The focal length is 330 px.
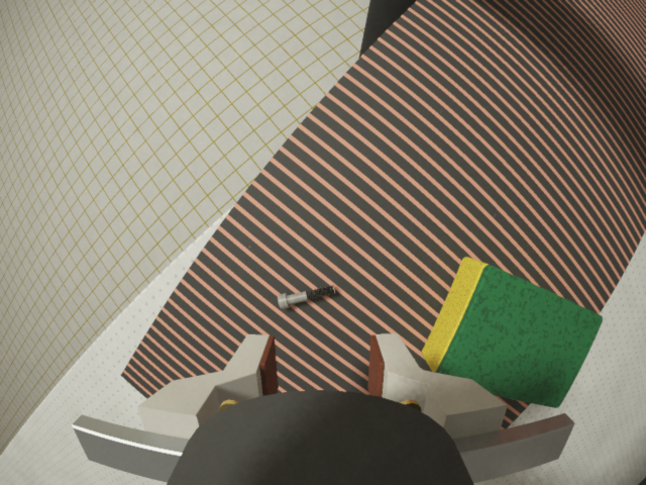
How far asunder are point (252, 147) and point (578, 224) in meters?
0.81

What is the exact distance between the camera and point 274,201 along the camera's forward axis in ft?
0.65

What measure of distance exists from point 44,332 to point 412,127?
4.713 feet

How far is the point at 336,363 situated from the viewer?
20.7cm

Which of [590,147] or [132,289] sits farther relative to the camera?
[132,289]

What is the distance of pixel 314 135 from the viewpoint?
193 millimetres

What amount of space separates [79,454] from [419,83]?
1.482 ft

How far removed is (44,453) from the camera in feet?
0.76

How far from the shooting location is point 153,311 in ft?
0.68

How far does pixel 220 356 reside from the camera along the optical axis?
0.21 m

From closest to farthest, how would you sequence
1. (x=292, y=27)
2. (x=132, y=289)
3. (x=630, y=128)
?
(x=630, y=128) < (x=292, y=27) < (x=132, y=289)

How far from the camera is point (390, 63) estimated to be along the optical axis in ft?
0.61

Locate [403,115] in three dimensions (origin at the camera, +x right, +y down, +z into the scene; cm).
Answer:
(5.0, -7.9, 19.1)

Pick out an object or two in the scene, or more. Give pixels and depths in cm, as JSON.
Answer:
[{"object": "bolt", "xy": [303, 296], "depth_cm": 19.5}, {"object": "sponge", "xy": [510, 335], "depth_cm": 16.5}]

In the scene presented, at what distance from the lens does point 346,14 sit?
81.5cm

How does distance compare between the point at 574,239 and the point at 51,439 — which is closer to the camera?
the point at 574,239

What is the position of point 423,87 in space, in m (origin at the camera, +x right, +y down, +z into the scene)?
(0.064, -0.099, 0.188)

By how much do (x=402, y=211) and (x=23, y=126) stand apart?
145.8 cm
